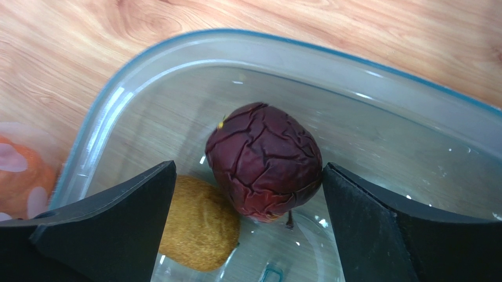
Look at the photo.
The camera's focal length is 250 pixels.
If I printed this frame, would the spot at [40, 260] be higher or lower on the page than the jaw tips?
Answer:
lower
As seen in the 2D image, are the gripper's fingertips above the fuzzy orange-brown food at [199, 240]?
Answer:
yes
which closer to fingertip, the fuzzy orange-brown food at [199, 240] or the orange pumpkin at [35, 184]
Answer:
fuzzy orange-brown food
